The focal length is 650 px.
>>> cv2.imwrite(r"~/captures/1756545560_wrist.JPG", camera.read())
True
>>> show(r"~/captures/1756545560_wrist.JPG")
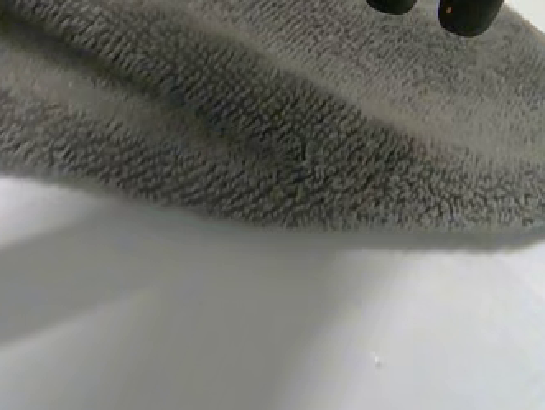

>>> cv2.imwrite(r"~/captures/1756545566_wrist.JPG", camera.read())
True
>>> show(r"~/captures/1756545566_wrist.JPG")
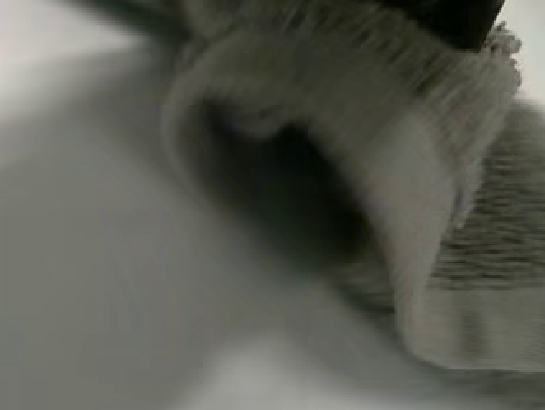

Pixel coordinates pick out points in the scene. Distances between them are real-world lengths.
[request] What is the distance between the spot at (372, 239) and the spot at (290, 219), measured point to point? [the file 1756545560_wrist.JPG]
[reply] 1.0 inches
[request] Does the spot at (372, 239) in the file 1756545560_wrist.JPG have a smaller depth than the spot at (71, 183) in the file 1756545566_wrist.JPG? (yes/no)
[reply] no
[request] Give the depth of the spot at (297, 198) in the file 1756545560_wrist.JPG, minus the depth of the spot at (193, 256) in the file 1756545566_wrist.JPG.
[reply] 1.0 inches
